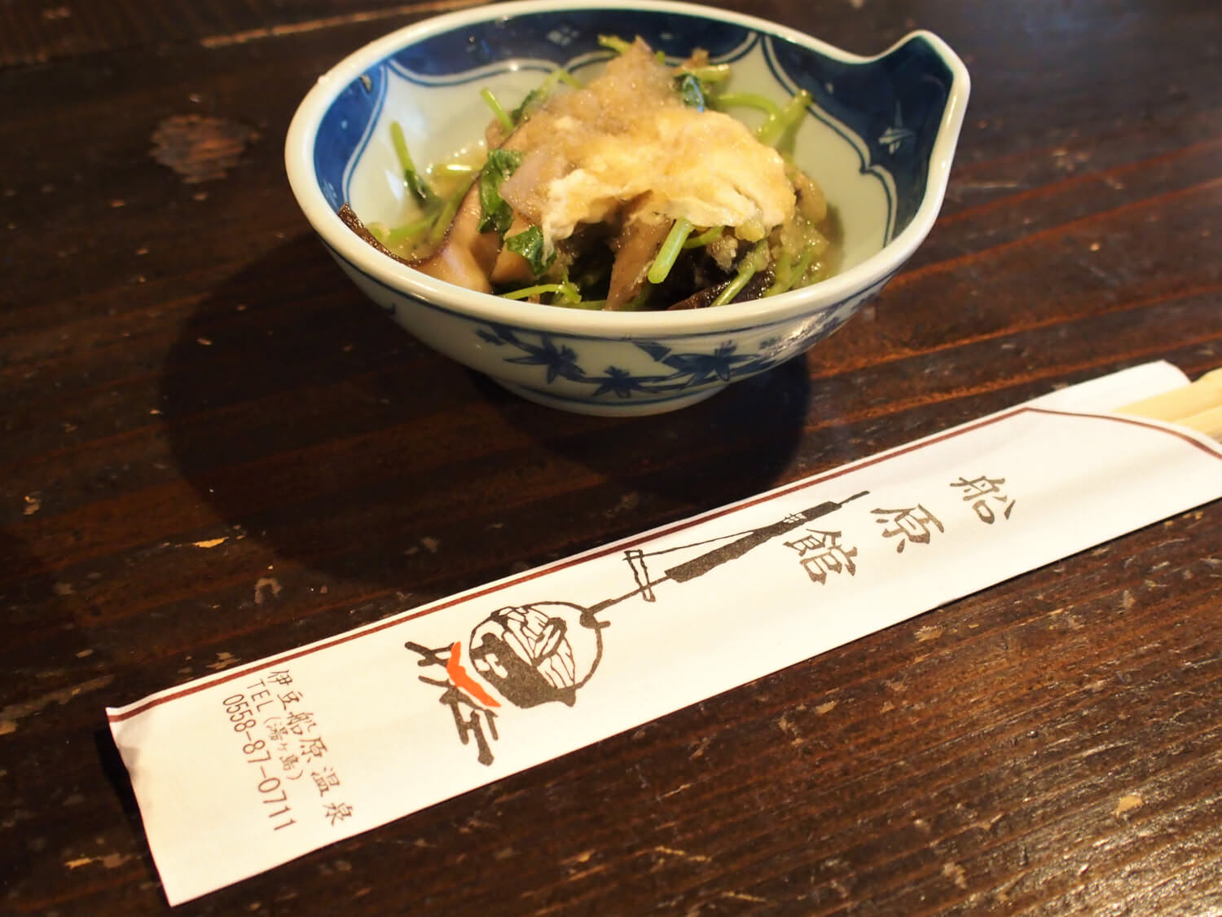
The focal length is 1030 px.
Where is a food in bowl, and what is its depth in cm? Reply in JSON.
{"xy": [618, 195], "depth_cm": 17.7}
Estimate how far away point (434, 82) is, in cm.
21.1
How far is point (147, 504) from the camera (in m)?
0.181
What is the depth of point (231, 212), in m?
0.239
